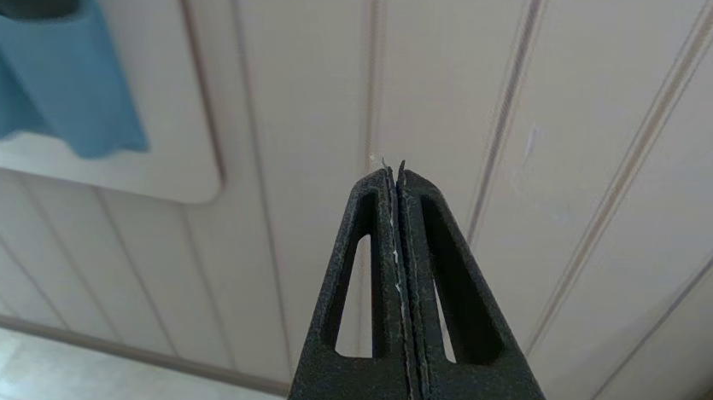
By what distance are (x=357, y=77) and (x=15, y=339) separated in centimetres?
106.4

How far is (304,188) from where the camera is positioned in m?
0.65

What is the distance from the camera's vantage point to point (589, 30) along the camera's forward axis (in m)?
0.44

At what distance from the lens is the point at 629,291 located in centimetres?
64.9

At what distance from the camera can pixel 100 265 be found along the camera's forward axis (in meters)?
0.90

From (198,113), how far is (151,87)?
5.3 centimetres

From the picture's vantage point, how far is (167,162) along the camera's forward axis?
65.1 cm

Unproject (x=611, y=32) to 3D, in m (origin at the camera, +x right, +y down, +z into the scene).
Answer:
(0.196, -0.128, 0.437)

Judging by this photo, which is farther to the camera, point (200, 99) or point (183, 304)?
point (183, 304)

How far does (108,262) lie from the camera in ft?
2.91

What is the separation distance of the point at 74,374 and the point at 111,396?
0.10 meters

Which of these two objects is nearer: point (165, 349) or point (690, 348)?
point (690, 348)

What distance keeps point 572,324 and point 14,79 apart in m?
0.71

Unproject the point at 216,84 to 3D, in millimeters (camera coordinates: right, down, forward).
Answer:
(-142, -116, 567)

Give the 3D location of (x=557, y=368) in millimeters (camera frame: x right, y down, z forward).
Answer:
(287, 241, 805)

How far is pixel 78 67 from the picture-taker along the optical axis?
0.53 metres

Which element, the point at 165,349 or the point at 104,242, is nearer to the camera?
the point at 104,242

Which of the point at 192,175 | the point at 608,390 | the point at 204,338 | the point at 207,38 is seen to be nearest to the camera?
the point at 207,38

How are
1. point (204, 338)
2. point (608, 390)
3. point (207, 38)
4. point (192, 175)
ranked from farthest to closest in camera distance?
point (204, 338), point (608, 390), point (192, 175), point (207, 38)

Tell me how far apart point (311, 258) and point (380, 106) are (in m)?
0.28

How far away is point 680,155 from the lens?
502 millimetres

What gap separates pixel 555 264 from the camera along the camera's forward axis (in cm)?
64.7

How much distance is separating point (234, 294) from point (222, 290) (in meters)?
0.02
